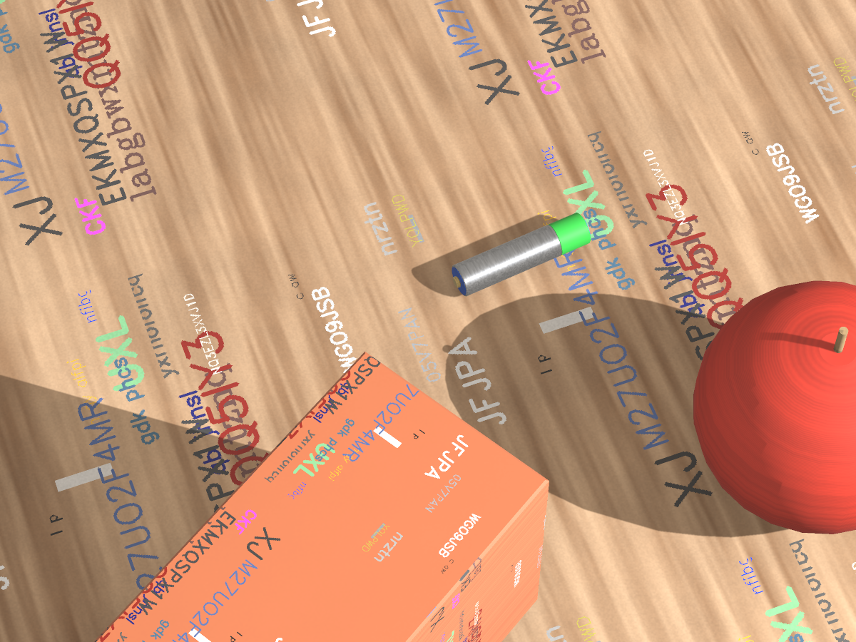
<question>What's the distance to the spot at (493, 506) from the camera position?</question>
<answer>Somewhere near 630 millimeters.</answer>
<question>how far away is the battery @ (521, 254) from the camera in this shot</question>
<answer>749 millimeters from the camera.</answer>
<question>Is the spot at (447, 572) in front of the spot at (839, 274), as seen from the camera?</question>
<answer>Yes.</answer>
